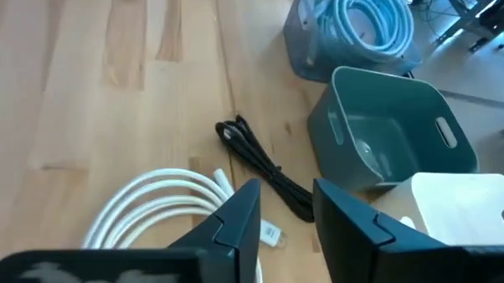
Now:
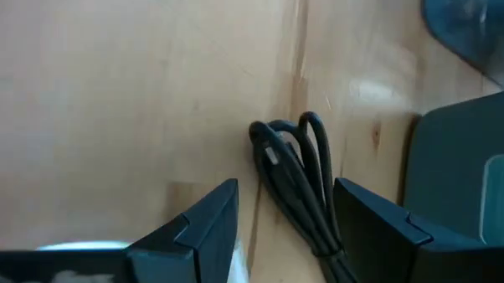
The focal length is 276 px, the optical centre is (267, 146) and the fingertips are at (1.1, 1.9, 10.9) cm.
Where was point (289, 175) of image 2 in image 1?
[238, 141]
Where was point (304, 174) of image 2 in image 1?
[247, 141]
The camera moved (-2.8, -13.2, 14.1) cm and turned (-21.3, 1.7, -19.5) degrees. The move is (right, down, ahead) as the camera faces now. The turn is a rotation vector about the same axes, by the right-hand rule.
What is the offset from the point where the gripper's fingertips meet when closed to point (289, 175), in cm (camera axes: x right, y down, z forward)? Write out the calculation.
Same point in image 1: (238, 141)
Lens distortion: small
Corrected for the turn = (238, 141) rotated by (21.3, -1.7, 19.5) degrees = (249, 22)
Disparity in y = 22 - 175 = -153 px
Pixels from centre = 22 - 146 = -124 px
Depth = (focal length * move down - pixels from centre * move ahead) / disparity = (276 * (-13.2) - (-124) * 14.1) / (-153) = (-3643.2 - (-1748.4)) / (-153) = -1894.8 / (-153) = 12.4 cm
Right of the camera = (x - centre x) * depth / focal length = (289 - 267) * 12.4 / 276 = 1.0 cm
Down from the camera = (y - centre y) * depth / focal length = (175 - 146) * 12.4 / 276 = 1.3 cm
Offset = (right, down, depth) - fingertips = (1.0, 1.3, 12.4) - (1.1, 1.9, 10.9) = (-0.1, -0.6, 1.5) cm
Between the fingers? no
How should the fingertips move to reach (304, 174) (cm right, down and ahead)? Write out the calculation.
Same point in image 1: (247, 141)
Lens distortion: small
Corrected for the turn = (247, 141) rotated by (21.3, -1.7, 19.5) degrees = (258, 26)
Disparity in y = 26 - 174 = -148 px
Pixels from centre = 26 - 146 = -120 px
Depth = (focal length * move down - pixels from centre * move ahead) / disparity = (276 * (-13.2) - (-120) * 14.1) / (-148) = (-3643.2 - (-1692)) / (-148) = -1951.2 / (-148) = 13.2 cm
Right of the camera = (x - centre x) * depth / focal length = (304 - 267) * 13.2 / 276 = 1.8 cm
Down from the camera = (y - centre y) * depth / focal length = (174 - 146) * 13.2 / 276 = 1.3 cm
Offset = (right, down, depth) - fingertips = (1.8, 1.3, 13.2) - (1.1, 1.9, 10.9) = (0.7, -0.6, 2.3) cm
Between the fingers? no
